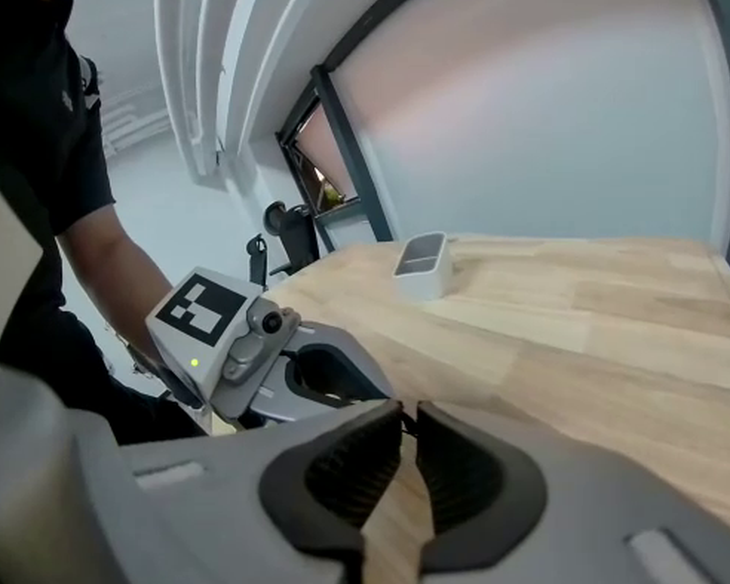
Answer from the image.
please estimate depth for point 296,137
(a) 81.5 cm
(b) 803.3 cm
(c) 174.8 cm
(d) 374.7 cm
(c) 174.8 cm

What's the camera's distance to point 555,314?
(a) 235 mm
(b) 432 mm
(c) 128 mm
(a) 235 mm

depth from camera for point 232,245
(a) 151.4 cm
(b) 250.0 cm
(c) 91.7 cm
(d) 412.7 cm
(b) 250.0 cm

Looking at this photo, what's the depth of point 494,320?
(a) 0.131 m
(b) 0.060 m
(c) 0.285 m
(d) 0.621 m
(c) 0.285 m

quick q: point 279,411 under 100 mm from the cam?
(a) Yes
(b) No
(b) No

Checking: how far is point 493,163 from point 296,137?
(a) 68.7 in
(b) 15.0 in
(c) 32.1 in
(a) 68.7 in

